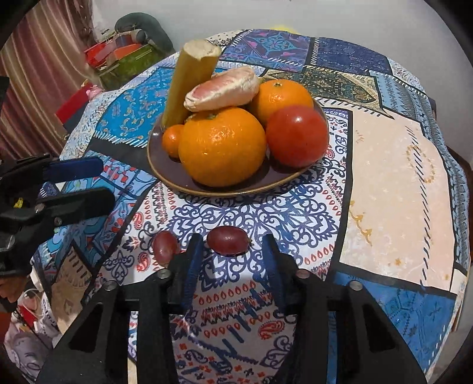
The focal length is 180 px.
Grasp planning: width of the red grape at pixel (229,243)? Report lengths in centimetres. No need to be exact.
2
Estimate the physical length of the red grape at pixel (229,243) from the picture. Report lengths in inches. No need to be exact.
1
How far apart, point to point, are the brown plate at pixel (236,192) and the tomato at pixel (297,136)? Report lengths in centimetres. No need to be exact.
6
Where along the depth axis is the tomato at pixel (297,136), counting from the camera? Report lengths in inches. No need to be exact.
4
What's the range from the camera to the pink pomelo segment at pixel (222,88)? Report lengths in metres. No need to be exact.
0.11
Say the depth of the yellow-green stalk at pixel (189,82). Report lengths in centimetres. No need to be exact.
13
